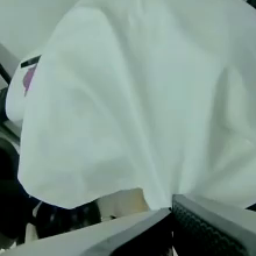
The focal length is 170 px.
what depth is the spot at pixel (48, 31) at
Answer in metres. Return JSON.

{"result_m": 1.161}

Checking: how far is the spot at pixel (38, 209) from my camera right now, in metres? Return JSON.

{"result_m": 0.814}

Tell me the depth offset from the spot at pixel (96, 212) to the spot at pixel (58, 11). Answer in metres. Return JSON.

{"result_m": 0.311}

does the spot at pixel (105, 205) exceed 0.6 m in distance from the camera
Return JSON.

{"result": true}

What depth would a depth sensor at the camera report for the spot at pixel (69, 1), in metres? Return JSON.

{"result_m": 1.038}

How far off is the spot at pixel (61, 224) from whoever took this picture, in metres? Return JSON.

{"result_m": 0.738}

